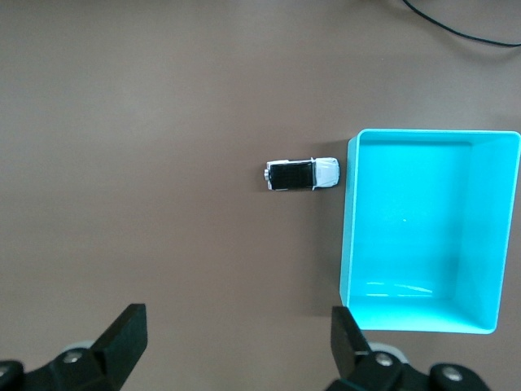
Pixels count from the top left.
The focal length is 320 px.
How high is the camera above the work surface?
approximately 57.8 cm
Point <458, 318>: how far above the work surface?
approximately 7.0 cm
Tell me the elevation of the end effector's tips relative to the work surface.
approximately 42.5 cm
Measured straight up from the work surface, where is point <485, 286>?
approximately 7.3 cm
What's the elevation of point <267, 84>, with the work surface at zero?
approximately 0.0 cm
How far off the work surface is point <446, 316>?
approximately 6.2 cm
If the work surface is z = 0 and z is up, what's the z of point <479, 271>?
approximately 5.5 cm
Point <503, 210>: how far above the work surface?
approximately 8.9 cm
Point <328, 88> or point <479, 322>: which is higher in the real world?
point <479, 322>
